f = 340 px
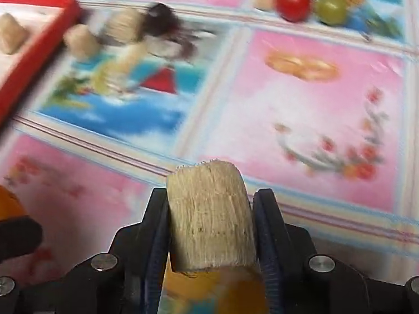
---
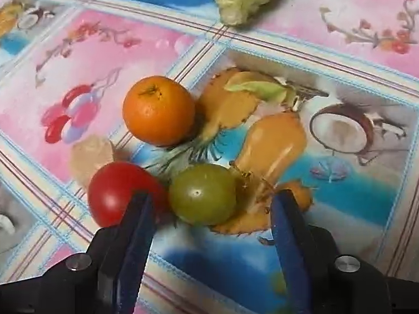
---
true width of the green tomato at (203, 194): 2.8cm.
